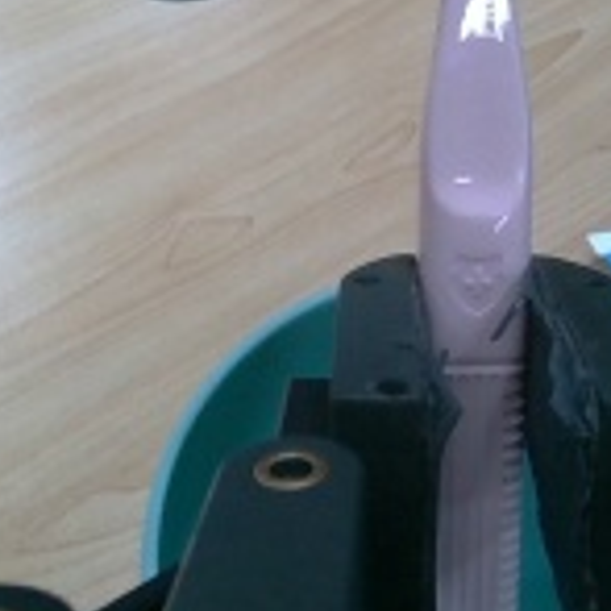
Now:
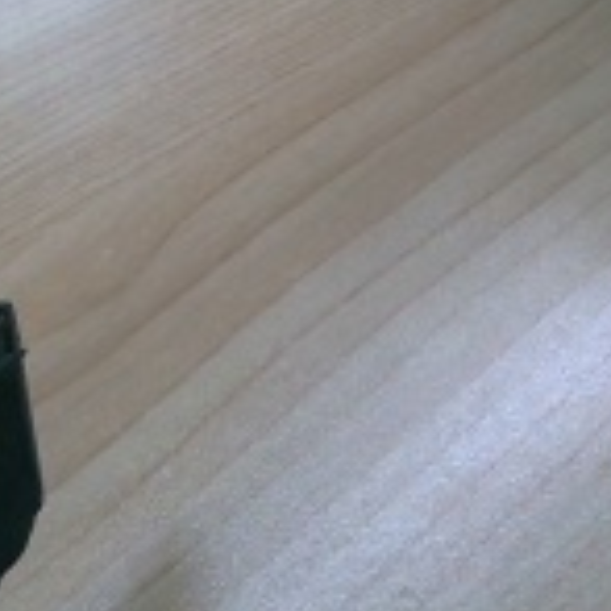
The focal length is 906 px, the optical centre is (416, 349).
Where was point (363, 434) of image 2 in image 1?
out of view
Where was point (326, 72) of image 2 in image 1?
out of view
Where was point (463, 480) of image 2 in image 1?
out of view
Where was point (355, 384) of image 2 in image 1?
out of view
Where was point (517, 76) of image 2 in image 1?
out of view
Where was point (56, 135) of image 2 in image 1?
out of view
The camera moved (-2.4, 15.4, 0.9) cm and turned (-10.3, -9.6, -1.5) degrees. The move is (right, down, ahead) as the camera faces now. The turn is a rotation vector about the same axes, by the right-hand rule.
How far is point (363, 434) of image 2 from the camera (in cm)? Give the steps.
In image 1: out of view, so can't triangulate
Estimated depth ≈ 12.7 cm
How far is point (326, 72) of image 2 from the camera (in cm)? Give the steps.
In image 1: out of view, so can't triangulate
Estimated depth ≈ 15.9 cm
